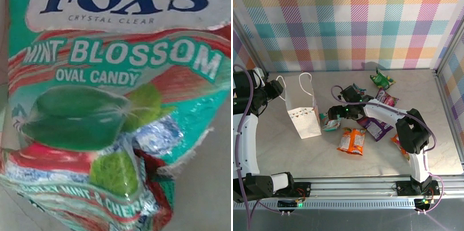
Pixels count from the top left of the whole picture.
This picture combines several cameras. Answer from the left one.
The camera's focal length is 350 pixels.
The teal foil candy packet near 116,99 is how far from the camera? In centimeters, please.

12.1 cm

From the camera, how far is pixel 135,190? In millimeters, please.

118 mm

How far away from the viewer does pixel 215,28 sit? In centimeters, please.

12.5 cm

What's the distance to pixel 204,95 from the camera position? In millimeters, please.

123 mm

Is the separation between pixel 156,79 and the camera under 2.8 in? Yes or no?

no

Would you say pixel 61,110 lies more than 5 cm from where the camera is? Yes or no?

yes

